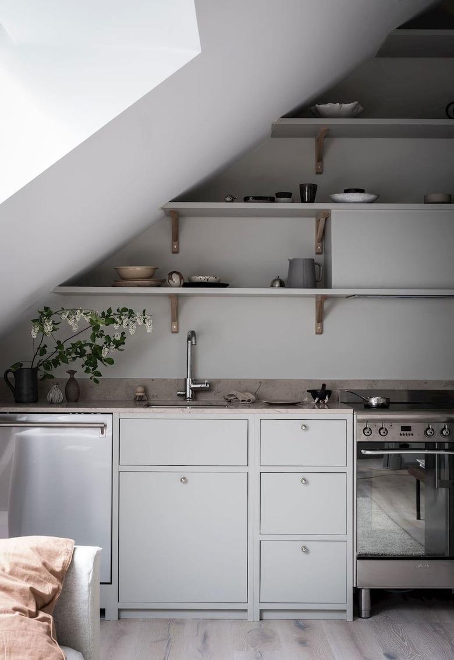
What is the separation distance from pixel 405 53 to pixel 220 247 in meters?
1.45

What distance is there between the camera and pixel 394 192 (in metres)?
3.65

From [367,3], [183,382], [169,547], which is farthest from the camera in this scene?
[183,382]

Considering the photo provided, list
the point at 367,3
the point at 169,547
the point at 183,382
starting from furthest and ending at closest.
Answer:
the point at 183,382 → the point at 169,547 → the point at 367,3

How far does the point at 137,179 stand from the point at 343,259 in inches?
47.8

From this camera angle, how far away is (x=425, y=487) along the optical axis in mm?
2980

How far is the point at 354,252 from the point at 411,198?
1.98 ft

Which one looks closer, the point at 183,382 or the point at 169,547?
the point at 169,547

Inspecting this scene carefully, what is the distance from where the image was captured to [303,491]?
2990mm

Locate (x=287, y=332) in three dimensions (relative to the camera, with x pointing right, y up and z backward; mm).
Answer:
(330, -11, -3598)

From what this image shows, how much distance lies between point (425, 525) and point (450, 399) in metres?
0.81

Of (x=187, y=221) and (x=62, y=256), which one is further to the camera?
(x=187, y=221)

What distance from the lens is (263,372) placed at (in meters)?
3.59

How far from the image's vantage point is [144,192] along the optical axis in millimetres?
2832

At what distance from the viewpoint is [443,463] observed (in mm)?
2994

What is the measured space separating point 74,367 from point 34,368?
0.91 ft

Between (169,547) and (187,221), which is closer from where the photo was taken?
(169,547)

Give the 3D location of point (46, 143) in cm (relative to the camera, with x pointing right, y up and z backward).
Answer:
(-52, 53, -189)

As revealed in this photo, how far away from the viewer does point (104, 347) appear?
10.8ft

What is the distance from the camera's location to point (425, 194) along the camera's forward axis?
3.63m

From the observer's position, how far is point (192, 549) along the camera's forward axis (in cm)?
297

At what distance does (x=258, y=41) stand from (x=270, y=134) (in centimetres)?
143

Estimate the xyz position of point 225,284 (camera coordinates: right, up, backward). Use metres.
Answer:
(-0.01, 0.23, -3.35)
